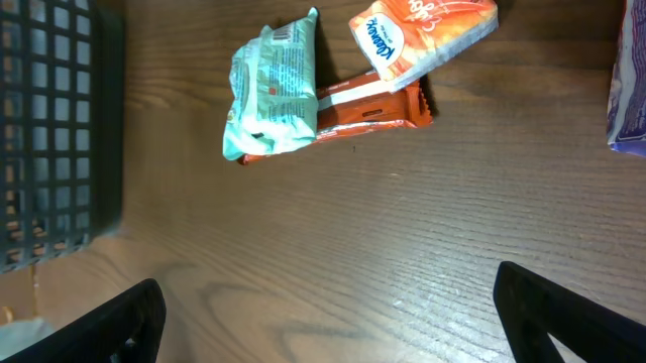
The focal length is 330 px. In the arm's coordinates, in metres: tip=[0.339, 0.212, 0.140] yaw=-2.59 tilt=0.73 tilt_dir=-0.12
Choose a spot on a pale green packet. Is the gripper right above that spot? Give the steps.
Pale green packet: pixel (270, 129)
Going straight down, the gripper lands at: (449, 233)
Gap right in the image ~ -0.106 m
Gap up in the image ~ 0.070 m
Image right, in the arm's axes = (cos(yaw), sin(yaw)) = (cos(-2.59), sin(-2.59)) = (-0.852, -0.524)
Image up, in the arm's axes = (-sin(yaw), cos(yaw)) = (0.524, -0.852)
Move = gap right * image right + gap up * image up = -0.106 * (-0.852, -0.524) + 0.070 * (0.524, -0.852) = (0.127, -0.004) m
Goal = tip + move = (0.339, 0.212) + (0.127, -0.004) = (0.466, 0.208) m
Distance to move = sqrt(0.127**2 + (-0.004)**2) = 0.127 m
Lined up (within 0.02 m)? 0.127 >= 0.02, so no
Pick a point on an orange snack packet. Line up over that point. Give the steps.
Orange snack packet: pixel (361, 110)
Going straight down, the gripper lands at: (449, 233)
Gap right in the image ~ -0.053 m
Gap up in the image ~ 0.084 m
Image right, in the arm's axes = (cos(yaw), sin(yaw)) = (cos(-2.59), sin(-2.59)) = (-0.852, -0.524)
Image up, in the arm's axes = (-sin(yaw), cos(yaw)) = (0.524, -0.852)
Move = gap right * image right + gap up * image up = -0.053 * (-0.852, -0.524) + 0.084 * (0.524, -0.852) = (0.089, -0.044) m
Goal = tip + move = (0.339, 0.212) + (0.089, -0.044) = (0.428, 0.168) m
Distance to move = sqrt(0.089**2 + (-0.044)**2) = 0.099 m
Lined up already (within 0.02 m)? 0.099 >= 0.02, so no
